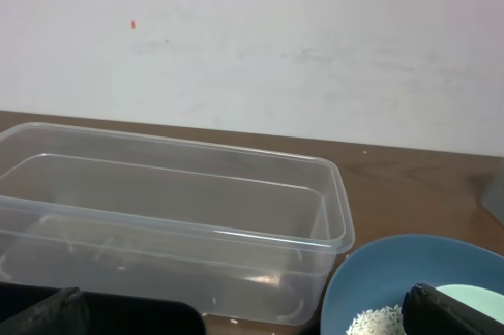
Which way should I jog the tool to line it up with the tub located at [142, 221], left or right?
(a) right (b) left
(b)
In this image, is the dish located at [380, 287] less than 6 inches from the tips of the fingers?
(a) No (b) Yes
(a)
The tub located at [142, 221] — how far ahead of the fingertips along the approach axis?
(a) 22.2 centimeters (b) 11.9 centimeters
(b)
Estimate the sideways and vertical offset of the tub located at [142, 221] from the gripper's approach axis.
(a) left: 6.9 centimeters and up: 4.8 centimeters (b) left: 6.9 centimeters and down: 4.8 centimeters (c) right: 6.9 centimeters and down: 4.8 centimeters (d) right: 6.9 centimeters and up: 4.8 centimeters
(b)
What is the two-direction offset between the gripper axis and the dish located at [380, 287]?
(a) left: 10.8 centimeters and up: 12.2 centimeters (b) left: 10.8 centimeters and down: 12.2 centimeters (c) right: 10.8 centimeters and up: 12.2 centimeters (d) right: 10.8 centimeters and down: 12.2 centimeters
(d)
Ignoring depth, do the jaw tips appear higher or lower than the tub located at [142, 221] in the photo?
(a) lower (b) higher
(a)
